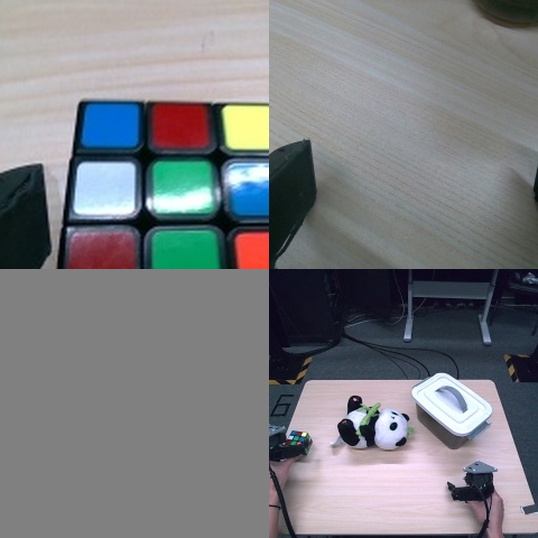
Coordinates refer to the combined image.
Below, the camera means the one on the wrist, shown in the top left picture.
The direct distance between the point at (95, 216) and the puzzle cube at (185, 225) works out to 2 centimeters.
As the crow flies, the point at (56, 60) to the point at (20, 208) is 14 centimeters.
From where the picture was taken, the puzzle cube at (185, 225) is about 9 centimeters away.
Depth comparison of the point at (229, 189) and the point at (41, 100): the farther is the point at (41, 100).
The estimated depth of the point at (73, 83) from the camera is 20 centimeters.
